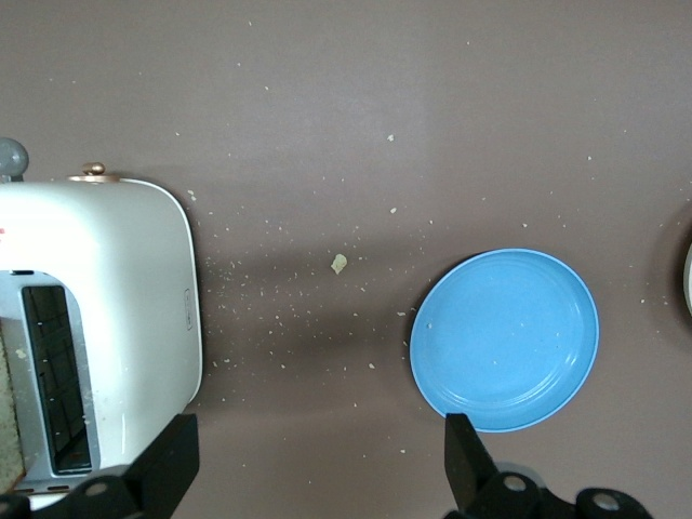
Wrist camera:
- Please report the distance between the lens and the white toaster. Roughly is fine. (Use none if it's out of view.)
- The camera is 26 cm from the white toaster.
- What's the camera's distance to pixel column 494, row 478? Roughly is fine.
- 11 cm or so.
- what is distance of pixel column 337, row 333 to the camera
Roughly is fine.
- I'd say 44 cm.
- Where in the image do you see the blue plate, and how far from the camera (in cm)? (Use none if it's out of view.)
- column 505, row 338, 45 cm
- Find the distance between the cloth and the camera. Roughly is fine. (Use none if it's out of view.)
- none
